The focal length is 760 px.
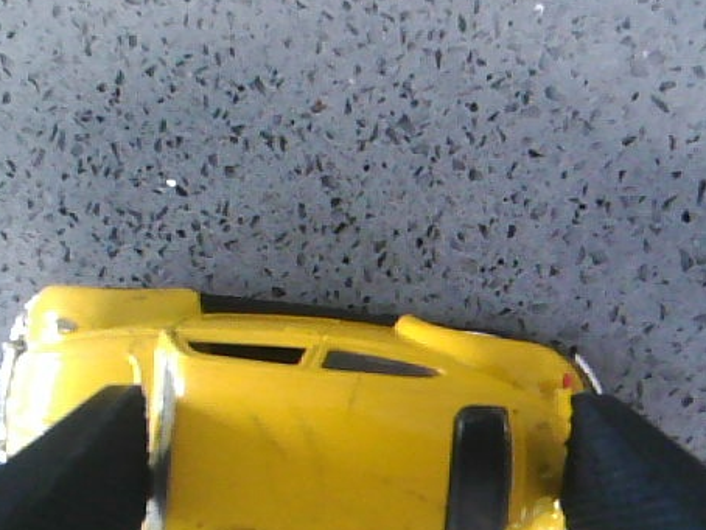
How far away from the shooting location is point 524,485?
0.369 feet

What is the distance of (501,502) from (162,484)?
0.048 meters

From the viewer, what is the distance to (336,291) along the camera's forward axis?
15.0 centimetres

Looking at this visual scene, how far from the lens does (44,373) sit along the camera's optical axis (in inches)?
4.76

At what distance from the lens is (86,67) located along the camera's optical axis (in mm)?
155

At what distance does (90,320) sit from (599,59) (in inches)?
3.99

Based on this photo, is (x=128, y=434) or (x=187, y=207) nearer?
(x=128, y=434)

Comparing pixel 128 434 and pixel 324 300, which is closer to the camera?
pixel 128 434

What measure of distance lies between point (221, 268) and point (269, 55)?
0.141 ft

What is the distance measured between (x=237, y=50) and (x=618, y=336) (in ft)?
0.299

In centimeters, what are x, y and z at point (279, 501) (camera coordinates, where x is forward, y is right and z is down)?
(10.6, -1.0, 3.3)

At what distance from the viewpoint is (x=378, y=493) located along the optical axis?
10.7 cm

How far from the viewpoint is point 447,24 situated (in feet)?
0.476

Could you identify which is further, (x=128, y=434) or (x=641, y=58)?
(x=641, y=58)

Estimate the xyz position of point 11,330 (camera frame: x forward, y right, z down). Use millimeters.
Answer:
(158, -70, 13)

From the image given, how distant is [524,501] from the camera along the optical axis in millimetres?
112

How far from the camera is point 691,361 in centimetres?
14.0

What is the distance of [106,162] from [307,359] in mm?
69

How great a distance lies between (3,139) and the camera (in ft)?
0.518

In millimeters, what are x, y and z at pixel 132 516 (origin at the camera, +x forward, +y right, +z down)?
(110, -31, 36)

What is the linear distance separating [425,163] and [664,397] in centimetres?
6.2
